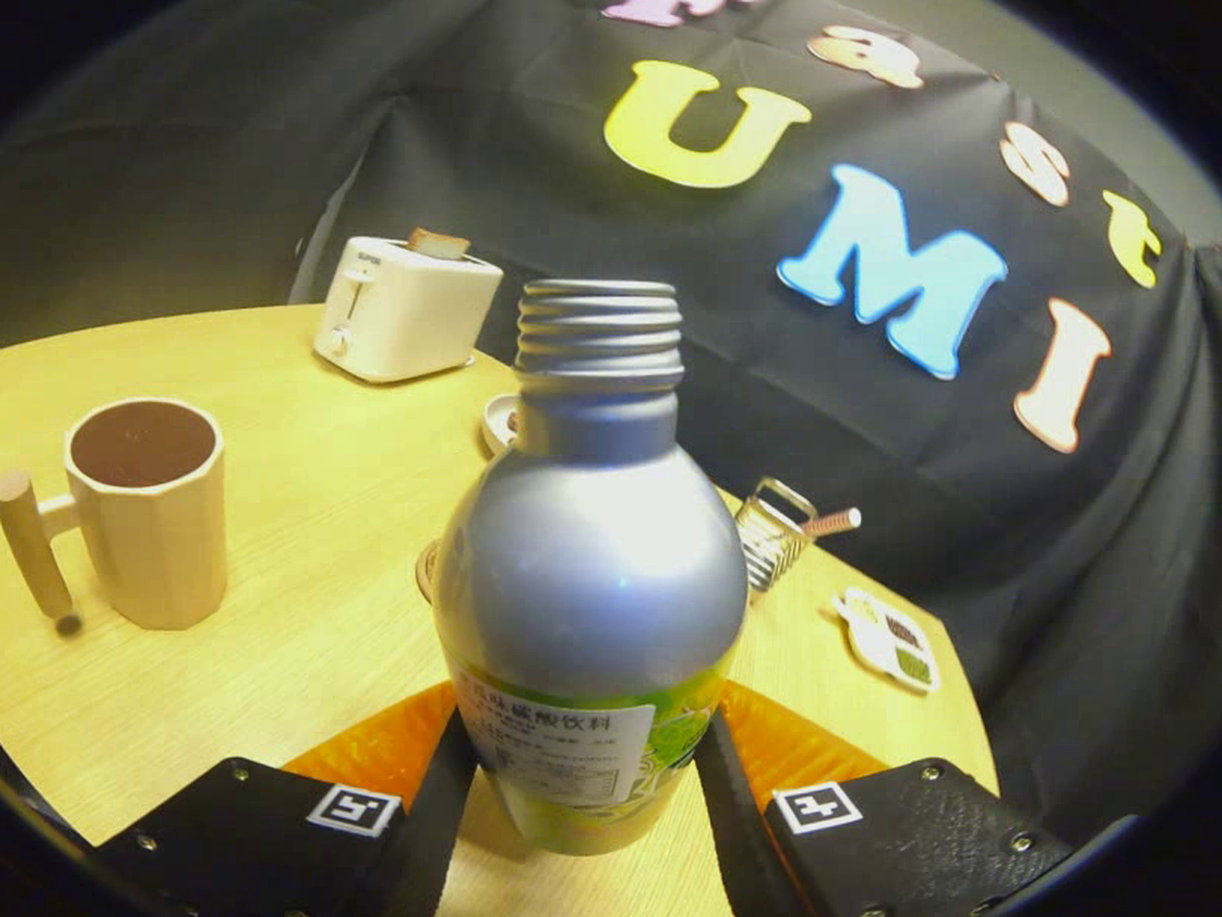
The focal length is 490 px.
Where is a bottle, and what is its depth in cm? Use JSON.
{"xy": [590, 569], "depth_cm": 7.5}
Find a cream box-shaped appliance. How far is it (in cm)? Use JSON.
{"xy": [410, 298], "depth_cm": 48.5}
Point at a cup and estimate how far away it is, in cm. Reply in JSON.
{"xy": [169, 499], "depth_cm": 16.2}
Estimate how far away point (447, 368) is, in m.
0.655
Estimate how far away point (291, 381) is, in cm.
47.6
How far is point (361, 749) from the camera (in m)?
0.093
